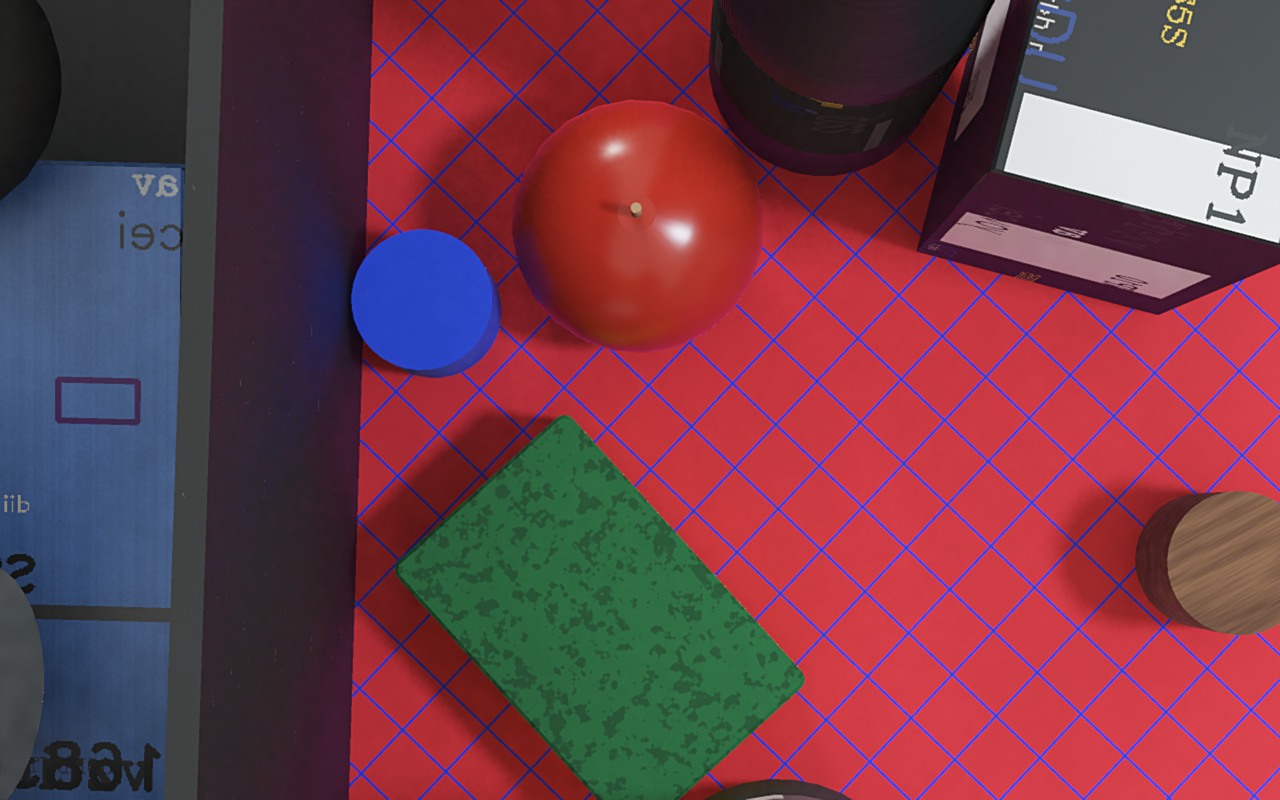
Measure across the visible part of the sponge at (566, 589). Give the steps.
Physical size ~ 9.0 cm
Opposite edges: (477, 490), (721, 760)
Size in the image = sqrt((721 - 477)**2 + (760 - 490)**2) = 364 px
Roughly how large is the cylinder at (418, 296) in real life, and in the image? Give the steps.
Physical size ~ 3.9 cm
Opposite edges: (372, 250), (480, 358)
Size in the image = sqrt((480 - 372)**2 + (358 - 250)**2) = 153 px
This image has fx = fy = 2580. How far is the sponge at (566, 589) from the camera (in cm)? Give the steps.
Distance from the camera = focal length * physical size / size in the image = 2580 * 9.0 / 364 = 63.8 cm
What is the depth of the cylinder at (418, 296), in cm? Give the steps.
Distance from the camera = focal length * physical size / size in the image = 2580 * 3.9 / 153 = 65.8 cm
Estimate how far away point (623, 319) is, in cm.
62.6
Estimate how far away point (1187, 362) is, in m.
0.672
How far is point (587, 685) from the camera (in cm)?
63.8
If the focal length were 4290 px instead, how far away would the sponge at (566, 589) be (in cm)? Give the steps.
Distance from the camera = focal length * physical size / size in the image = 4290 * 9.0 / 364 = 106.1 cm
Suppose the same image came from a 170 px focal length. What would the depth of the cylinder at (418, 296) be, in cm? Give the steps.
Distance from the camera = focal length * physical size / size in the image = 170 * 3.9 / 153 = 4.3 cm
